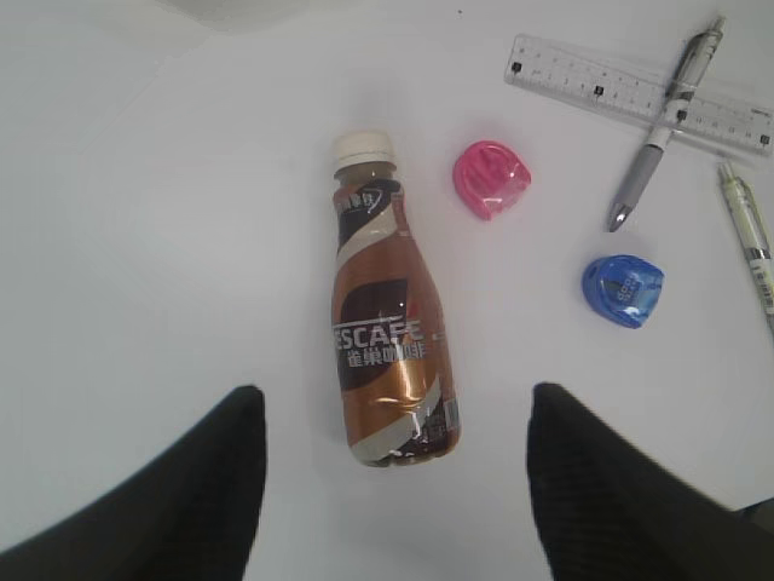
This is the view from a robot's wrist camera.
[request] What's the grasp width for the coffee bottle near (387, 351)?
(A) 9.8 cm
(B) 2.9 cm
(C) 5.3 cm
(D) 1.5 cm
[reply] C
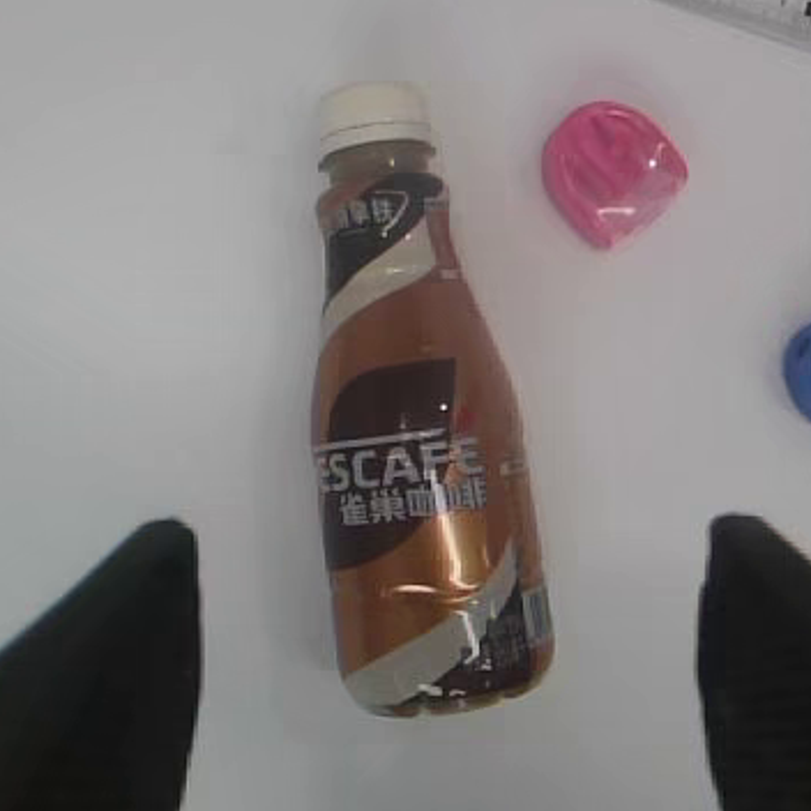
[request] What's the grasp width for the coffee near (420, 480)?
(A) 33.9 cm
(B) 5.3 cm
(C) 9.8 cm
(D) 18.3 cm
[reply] B
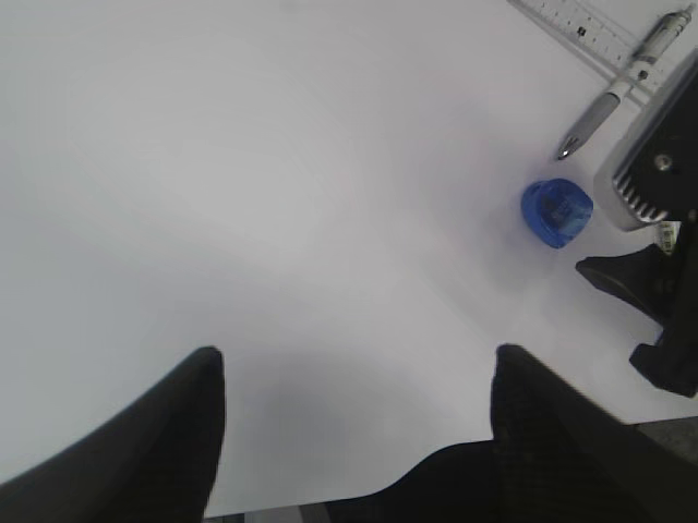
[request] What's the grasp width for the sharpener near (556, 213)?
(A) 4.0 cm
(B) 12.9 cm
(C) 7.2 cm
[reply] A
